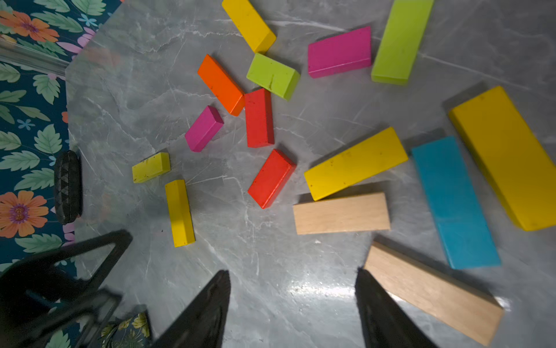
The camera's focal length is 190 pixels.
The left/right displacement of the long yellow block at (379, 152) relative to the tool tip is 8 centimeters to the right.
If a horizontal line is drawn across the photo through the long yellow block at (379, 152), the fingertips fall below it.
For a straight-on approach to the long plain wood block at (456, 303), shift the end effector 13 centimeters to the right and 6 centimeters down.
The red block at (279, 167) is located 13 centimeters from the end effector's fingertips.
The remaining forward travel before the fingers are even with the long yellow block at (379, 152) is 10 centimeters.
